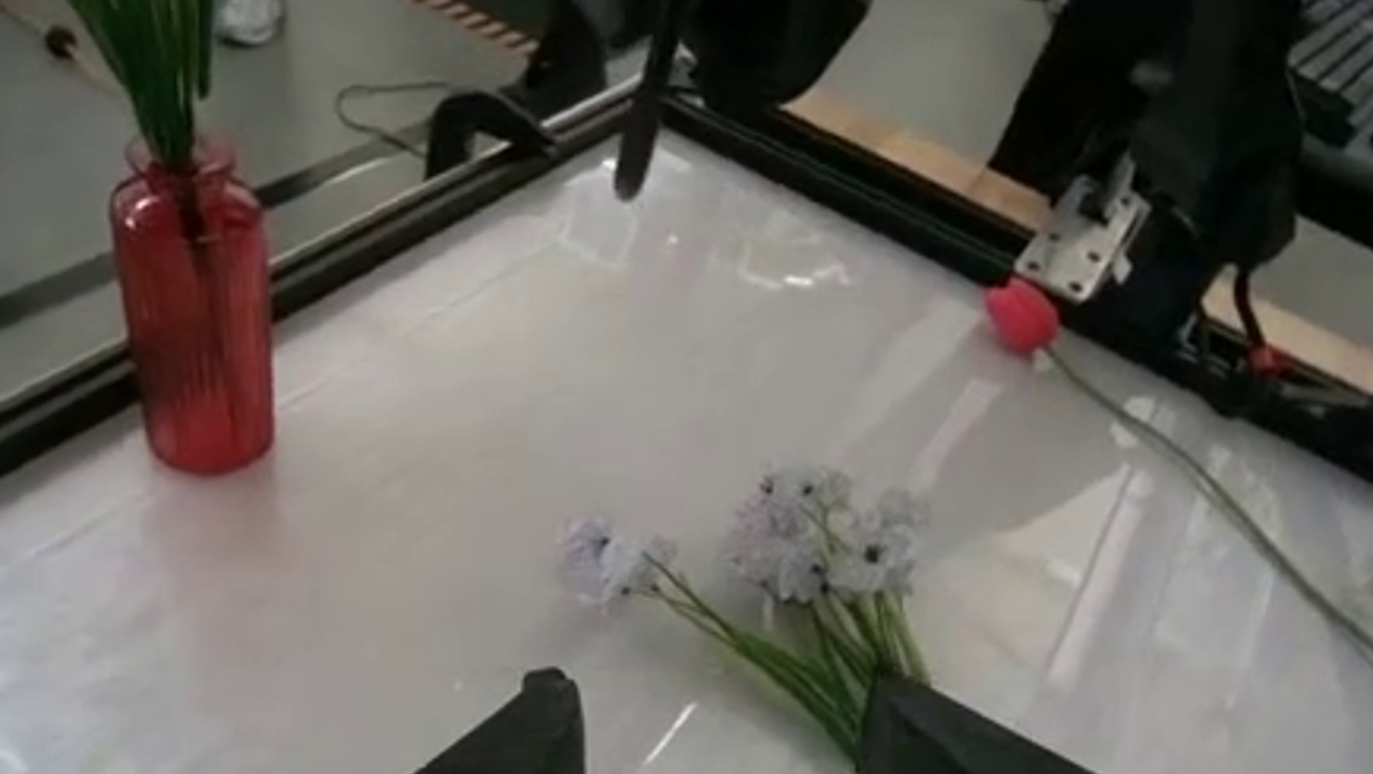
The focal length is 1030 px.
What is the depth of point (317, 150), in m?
2.24
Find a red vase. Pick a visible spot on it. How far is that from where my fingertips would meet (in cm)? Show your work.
Where the fingertips would meet: at (731, 717), depth ≈ 11.0 cm
Red vase: at (181, 213), depth ≈ 34.1 cm
Forward = object depth - fingertip depth = 34.1 - 11.0 = 23.1 cm
Right of the fingertips ≈ -16.3 cm
Down from the fingertips ≈ -12.8 cm
Straight-line distance = √(forward² + right² + down²) = √(23.1² + (-16.3)² + (-12.8)²) = 31.0 cm
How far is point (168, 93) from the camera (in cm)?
31.0
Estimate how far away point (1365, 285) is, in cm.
87.5
